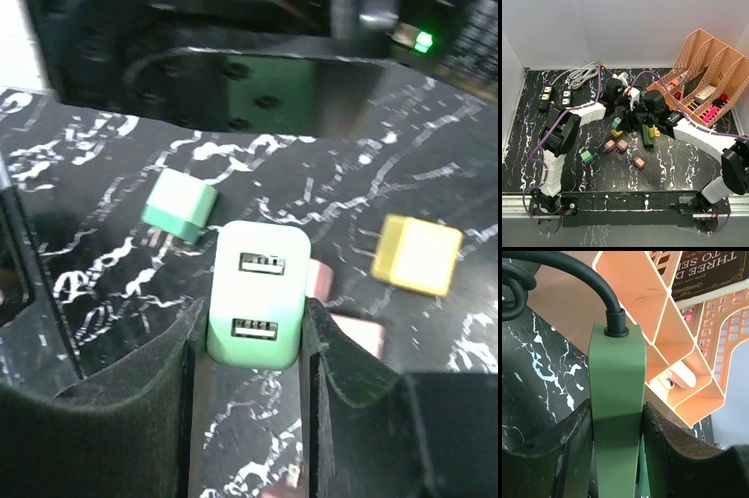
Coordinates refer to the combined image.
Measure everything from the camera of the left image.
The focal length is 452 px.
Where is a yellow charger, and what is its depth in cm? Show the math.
Location: (418, 255)
Edge pixels: (378, 244), (455, 265)
Apparent size = √((455 - 378)² + (265 - 244)²) = 80 px
True size ≈ 4.6 cm
Distance = focal length · true size / apparent size = 452 · 4.6 / 80 = 26.0 cm
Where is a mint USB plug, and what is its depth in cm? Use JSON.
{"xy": [258, 291], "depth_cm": 11.8}
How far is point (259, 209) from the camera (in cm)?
33.8
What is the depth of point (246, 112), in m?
0.107
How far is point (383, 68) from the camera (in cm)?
8.9
